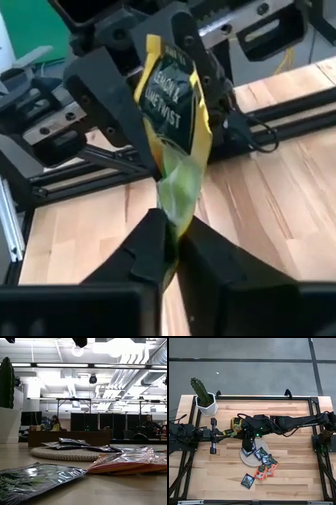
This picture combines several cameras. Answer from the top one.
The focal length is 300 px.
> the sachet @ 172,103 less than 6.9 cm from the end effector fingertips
Yes.
